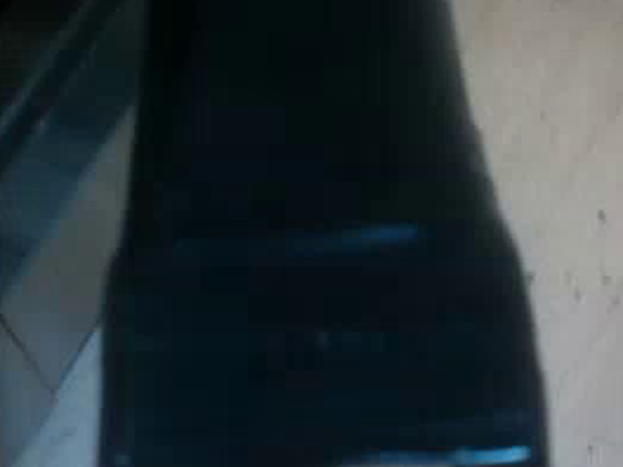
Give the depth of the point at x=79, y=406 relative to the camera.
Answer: Approximately 27 cm.
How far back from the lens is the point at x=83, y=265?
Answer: Approximately 24 cm.
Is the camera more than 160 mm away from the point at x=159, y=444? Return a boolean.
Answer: False
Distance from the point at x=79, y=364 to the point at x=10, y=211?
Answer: Approximately 6 cm.
